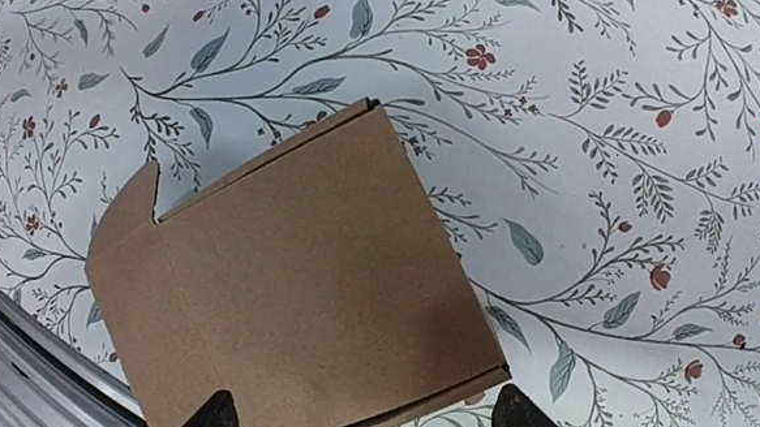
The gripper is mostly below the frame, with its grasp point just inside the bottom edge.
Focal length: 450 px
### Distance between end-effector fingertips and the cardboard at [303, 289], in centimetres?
~7 centimetres

